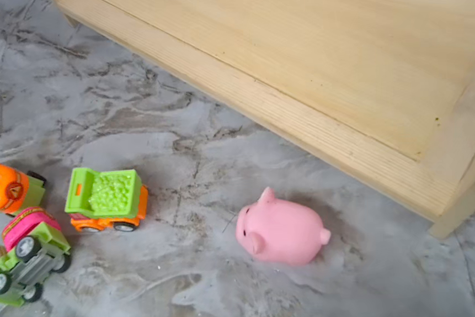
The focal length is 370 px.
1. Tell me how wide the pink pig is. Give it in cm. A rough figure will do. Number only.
4
